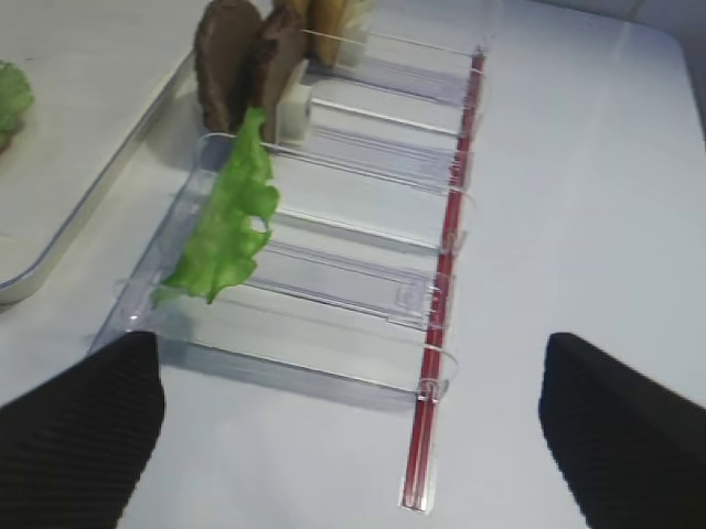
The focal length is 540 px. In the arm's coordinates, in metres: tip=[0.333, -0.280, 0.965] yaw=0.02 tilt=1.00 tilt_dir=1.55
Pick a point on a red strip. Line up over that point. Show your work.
Red strip: at (435, 333)
Going straight down, the gripper lands at: (328, 522)
Gap right in the image: about 0.060 m
Gap up in the image: about 0.103 m
Image right, in the arm's axes = (cos(yaw), sin(yaw)) = (cos(0.02), sin(0.02)) = (1.000, 0.020)
Image up, in the arm's axes = (-sin(yaw), cos(yaw)) = (-0.020, 1.000)
Move = gap right * image right + gap up * image up = 0.060 * (1.000, 0.020) + 0.103 * (-0.020, 1.000) = (0.058, 0.104) m
Goal = tip + move = (0.333, -0.280) + (0.058, 0.104) = (0.391, -0.176) m
Length of the move = sqrt(0.058^2 + 0.104^2) = 0.119 m
Lined up before the move (within 0.02 m)? 0.119 >= 0.02, so no
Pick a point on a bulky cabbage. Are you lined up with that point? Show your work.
Bulky cabbage: at (226, 220)
Going straight down, the gripper lands at: (328, 522)
Gap right in the image: about -0.057 m
Gap up in the image: about 0.121 m
Image right, in the arm's axes = (cos(yaw), sin(yaw)) = (cos(0.02), sin(0.02)) = (1.000, 0.020)
Image up, in the arm's axes = (-sin(yaw), cos(yaw)) = (-0.020, 1.000)
Move = gap right * image right + gap up * image up = -0.057 * (1.000, 0.020) + 0.121 * (-0.020, 1.000) = (-0.059, 0.120) m
Goal = tip + move = (0.333, -0.280) + (-0.059, 0.120) = (0.274, -0.160) m
Length of the move = sqrt((-0.059)^2 + 0.120^2) = 0.134 m
Lined up (within 0.02 m)? 0.134 >= 0.02, so no
